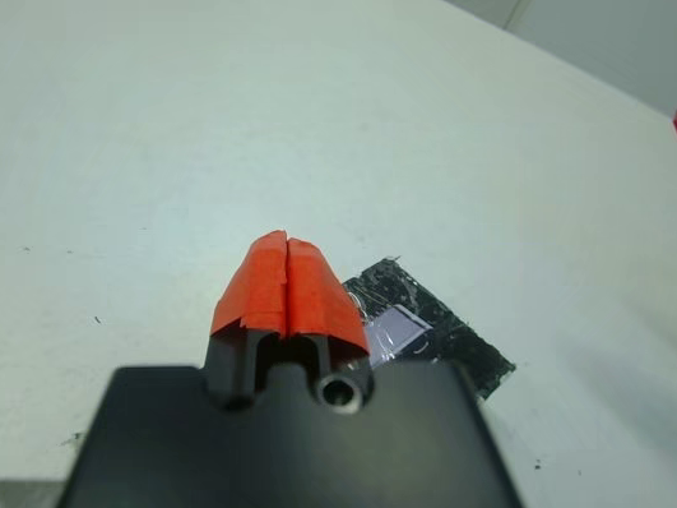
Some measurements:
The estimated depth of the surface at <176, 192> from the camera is 206mm.
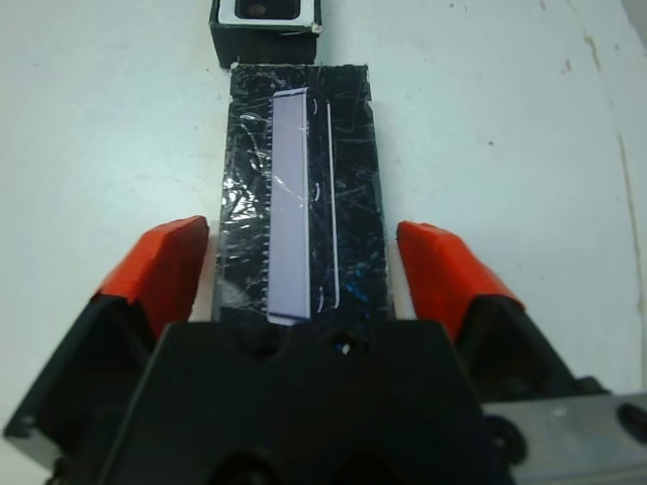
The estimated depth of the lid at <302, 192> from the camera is 111mm.
